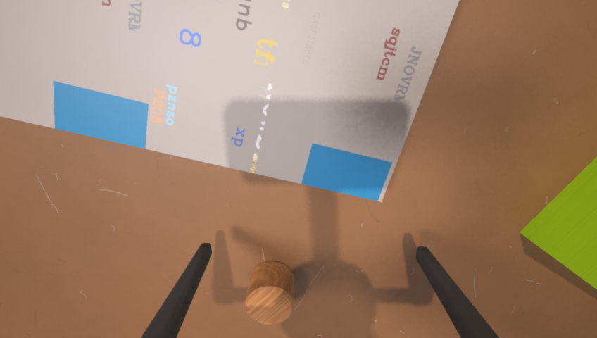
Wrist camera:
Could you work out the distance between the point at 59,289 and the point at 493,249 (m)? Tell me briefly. roughly 0.262 meters
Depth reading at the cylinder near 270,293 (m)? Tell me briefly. Roughly 0.149 meters from the viewpoint.
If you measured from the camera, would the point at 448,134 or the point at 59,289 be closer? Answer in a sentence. The nearer one is the point at 448,134.
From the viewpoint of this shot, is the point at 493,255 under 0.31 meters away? yes
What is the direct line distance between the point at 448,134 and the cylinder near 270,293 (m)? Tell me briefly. Around 0.123 meters, point to point.
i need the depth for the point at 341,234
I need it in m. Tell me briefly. 0.164 meters, roughly.
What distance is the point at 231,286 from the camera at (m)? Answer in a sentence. It's roughly 0.175 meters from the lens.
